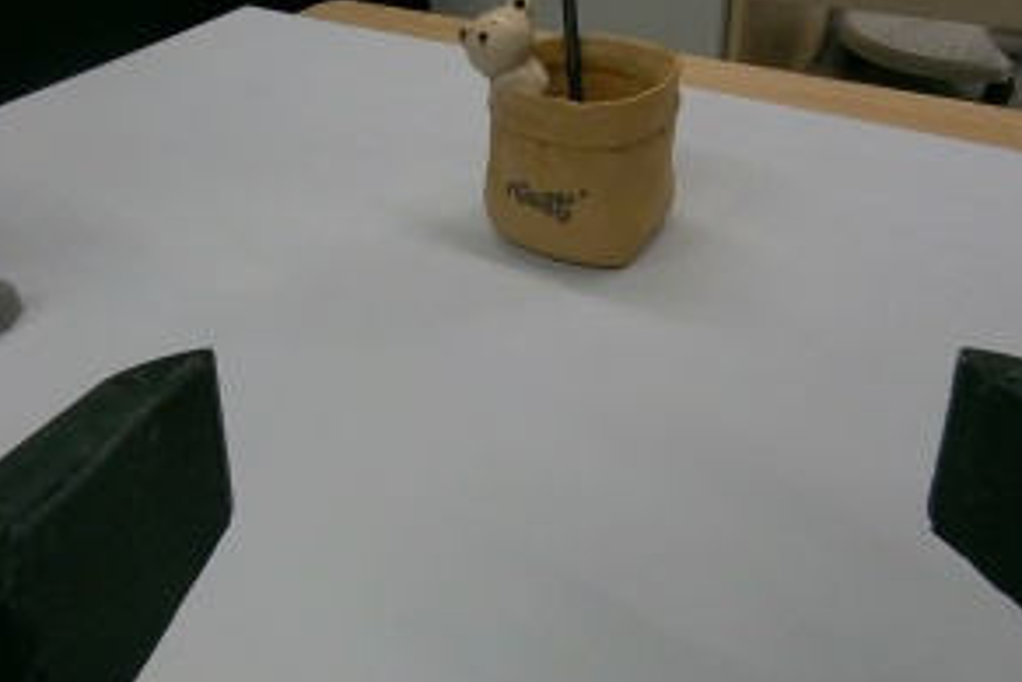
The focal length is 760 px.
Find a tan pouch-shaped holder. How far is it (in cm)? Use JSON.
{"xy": [579, 176], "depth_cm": 30.0}
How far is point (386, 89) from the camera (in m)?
0.503
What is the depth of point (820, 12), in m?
1.884
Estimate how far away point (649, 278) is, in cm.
32.2
